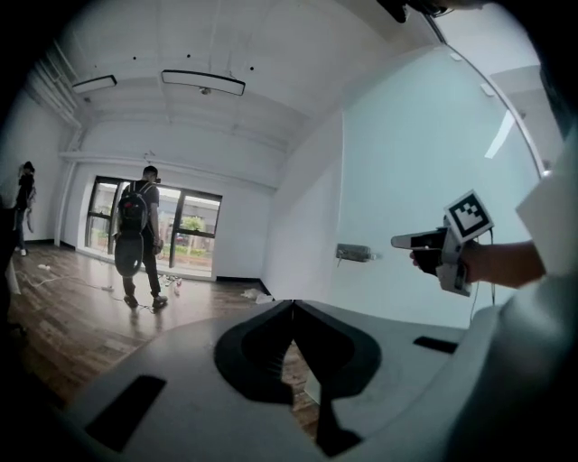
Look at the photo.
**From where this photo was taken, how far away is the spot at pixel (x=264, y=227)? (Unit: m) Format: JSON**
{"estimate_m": 3.182}

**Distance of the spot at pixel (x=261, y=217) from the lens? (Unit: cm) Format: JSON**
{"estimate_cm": 315.0}

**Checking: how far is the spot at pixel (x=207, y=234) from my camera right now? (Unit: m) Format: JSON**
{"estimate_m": 2.846}

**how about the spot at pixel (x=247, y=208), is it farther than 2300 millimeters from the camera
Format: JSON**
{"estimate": true}

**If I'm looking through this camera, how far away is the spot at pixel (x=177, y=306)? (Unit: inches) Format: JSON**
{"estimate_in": 56.0}

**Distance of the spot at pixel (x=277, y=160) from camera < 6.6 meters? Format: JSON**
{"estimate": true}

